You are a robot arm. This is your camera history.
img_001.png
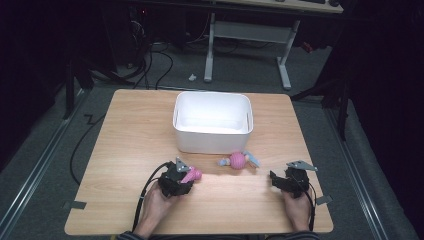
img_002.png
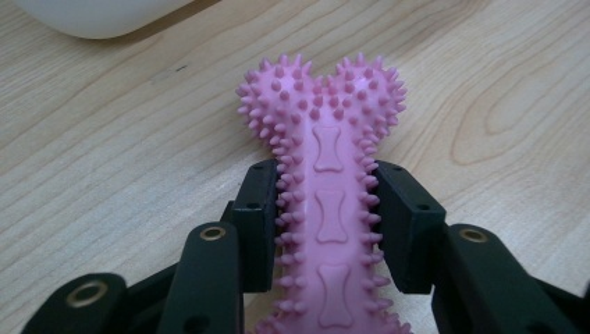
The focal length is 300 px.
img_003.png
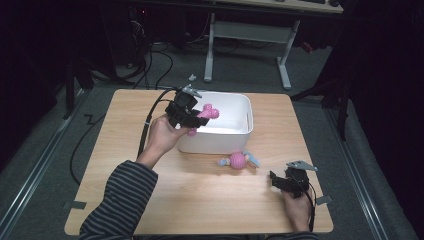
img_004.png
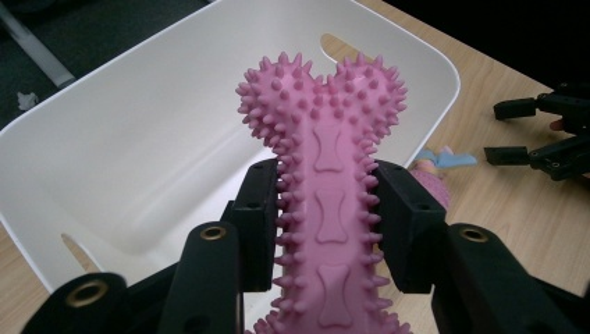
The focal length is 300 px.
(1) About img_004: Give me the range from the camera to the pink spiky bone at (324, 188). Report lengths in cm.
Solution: 8.5cm
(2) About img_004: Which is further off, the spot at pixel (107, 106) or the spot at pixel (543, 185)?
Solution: The spot at pixel (543, 185)
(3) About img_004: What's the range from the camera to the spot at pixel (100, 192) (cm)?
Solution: 23.4cm
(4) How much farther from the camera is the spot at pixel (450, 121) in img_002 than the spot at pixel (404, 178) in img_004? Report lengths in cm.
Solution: 4.0cm
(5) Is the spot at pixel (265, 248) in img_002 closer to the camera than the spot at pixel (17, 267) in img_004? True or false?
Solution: True
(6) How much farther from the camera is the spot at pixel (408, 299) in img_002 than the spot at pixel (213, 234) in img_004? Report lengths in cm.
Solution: 2.6cm
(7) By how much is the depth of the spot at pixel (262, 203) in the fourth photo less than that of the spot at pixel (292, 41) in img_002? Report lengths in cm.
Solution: 6.6cm
